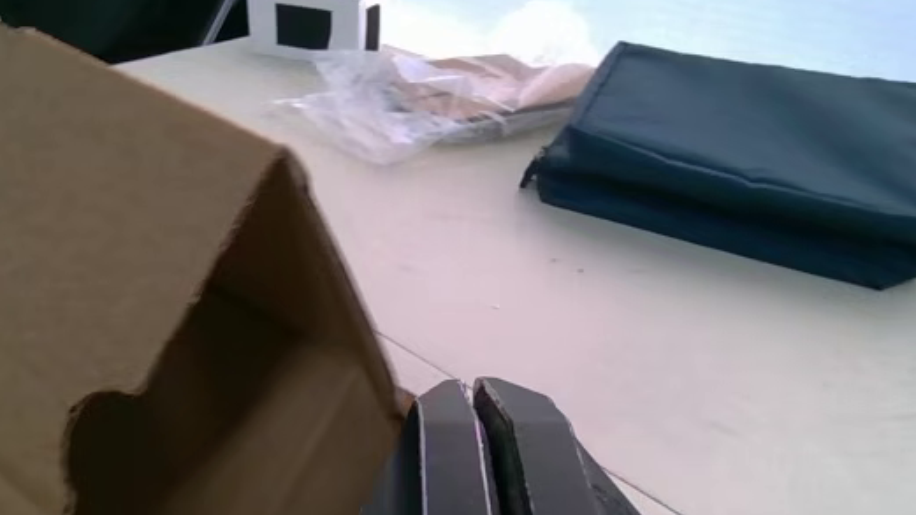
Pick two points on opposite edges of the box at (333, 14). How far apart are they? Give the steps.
Actual span ≈ 13.0 cm
Edges: (248, 4), (380, 21)
Span in pixels = sqrt((380 - 248)^2 + (21 - 4)^2) = 133 px
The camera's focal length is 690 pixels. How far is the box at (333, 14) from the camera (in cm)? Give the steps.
Depth = focal length * actual span / span in pixels = 690 * 13.0 / 133 = 67.4 cm
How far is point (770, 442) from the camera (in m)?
0.290
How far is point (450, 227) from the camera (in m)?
0.429
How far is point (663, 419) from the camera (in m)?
0.298
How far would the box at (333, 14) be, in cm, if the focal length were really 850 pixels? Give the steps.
Depth = focal length * actual span / span in pixels = 850 * 13.0 / 133 = 83.1 cm
